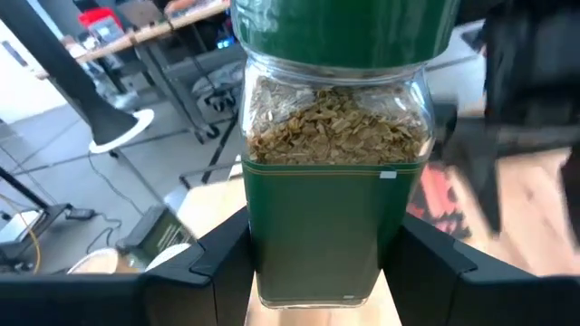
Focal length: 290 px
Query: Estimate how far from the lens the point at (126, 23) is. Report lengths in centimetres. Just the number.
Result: 247.8
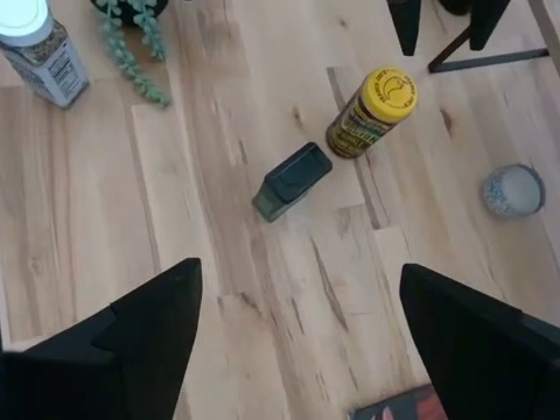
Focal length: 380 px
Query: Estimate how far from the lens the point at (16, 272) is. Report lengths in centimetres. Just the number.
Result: 32.6
